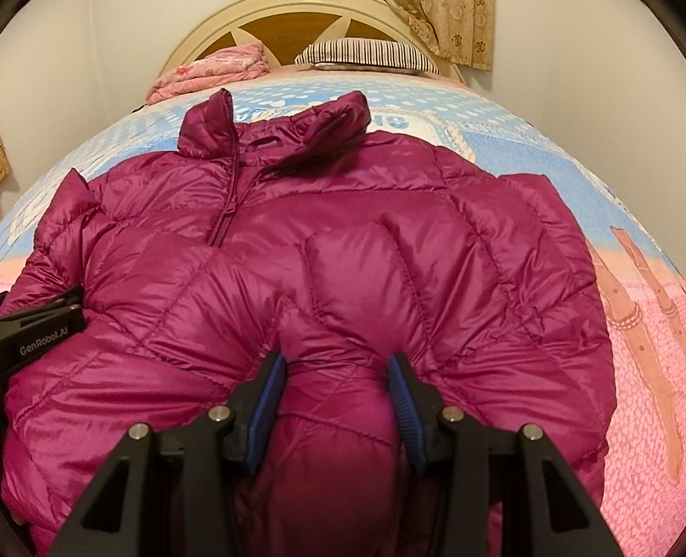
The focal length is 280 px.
Prompt: Need depth of the spot at pixel column 212, row 428 from the camera.
Response: It's 61 mm away.

Prompt: Could you estimate how far the spot at pixel column 282, row 239 is from the camera?
Response: Approximately 141 mm.

Prompt: Could you figure out which of the spot at pixel column 244, row 78 and the spot at pixel column 261, row 387 is farther away?
Response: The spot at pixel column 244, row 78, by depth.

Prompt: Kindly provide the distance between the spot at pixel column 212, row 428 and the spot at pixel column 336, row 387.
Response: Approximately 49 mm.

Prompt: What's the distance between the spot at pixel column 282, row 239 and the spot at pixel column 244, row 78?
Response: 1196 mm

